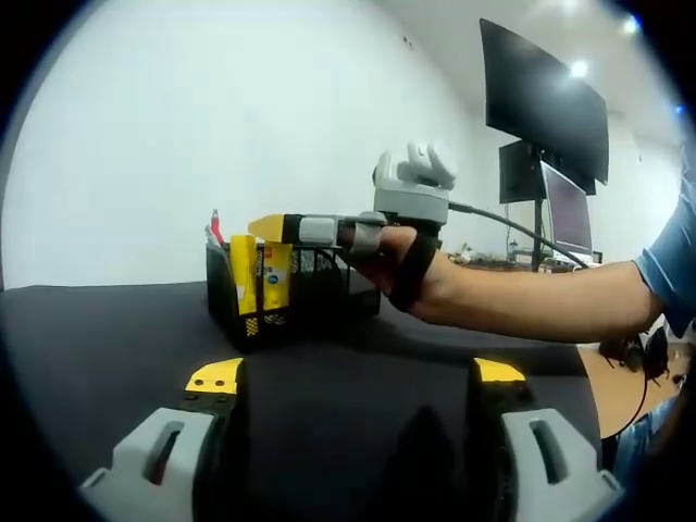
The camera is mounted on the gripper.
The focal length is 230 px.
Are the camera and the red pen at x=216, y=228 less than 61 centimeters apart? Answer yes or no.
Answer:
Yes
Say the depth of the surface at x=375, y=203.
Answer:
Roughly 19.1 centimeters
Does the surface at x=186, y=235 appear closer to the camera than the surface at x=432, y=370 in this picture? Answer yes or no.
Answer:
No
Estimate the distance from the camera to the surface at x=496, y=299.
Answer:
Roughly 17.2 centimeters
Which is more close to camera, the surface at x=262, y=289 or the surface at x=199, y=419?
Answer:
The surface at x=199, y=419
